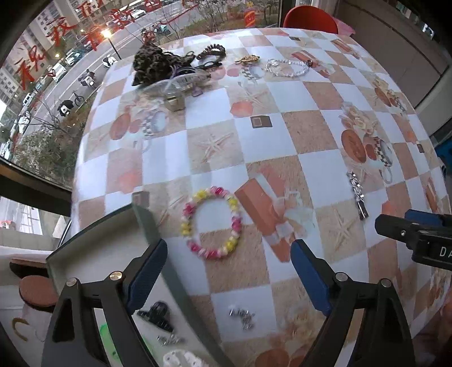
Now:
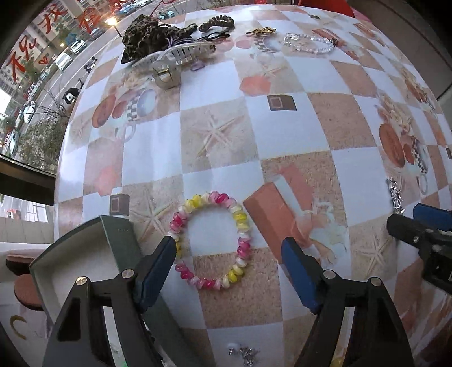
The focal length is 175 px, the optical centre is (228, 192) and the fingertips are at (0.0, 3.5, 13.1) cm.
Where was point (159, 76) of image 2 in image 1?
[168, 101]
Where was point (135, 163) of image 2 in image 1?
[152, 168]
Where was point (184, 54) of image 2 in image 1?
[186, 82]
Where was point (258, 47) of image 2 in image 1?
[244, 74]
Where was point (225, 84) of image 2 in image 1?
[219, 108]
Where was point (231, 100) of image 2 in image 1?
[224, 121]
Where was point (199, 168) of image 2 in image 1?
[202, 170]
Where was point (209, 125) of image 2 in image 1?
[208, 140]
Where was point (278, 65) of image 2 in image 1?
[260, 90]
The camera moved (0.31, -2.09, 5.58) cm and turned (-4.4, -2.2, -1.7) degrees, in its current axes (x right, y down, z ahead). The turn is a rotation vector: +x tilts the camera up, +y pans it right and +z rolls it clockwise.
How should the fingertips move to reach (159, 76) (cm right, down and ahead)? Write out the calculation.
Same point in image 1: (168, 101)
Lens distortion: too large to triangulate
Depth: about 14.9 cm
Right of the camera: about -7.5 cm
Down from the camera: about -12.7 cm
Offset = (right, down, depth) - fingertips = (-7.5, -12.7, 14.9) - (0.0, 3.5, 13.1) = (-7.5, -16.2, 1.8) cm
Would closing now pinch that exact spot? no
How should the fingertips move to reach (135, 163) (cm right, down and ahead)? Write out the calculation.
Same point in image 1: (152, 168)
Lens distortion: too large to triangulate
Depth: about 14.5 cm
Right of the camera: about -8.7 cm
Down from the camera: about -2.7 cm
Offset = (right, down, depth) - fingertips = (-8.7, -2.7, 14.5) - (0.0, 3.5, 13.1) = (-8.7, -6.2, 1.4) cm
Would closing now pinch that exact spot? no
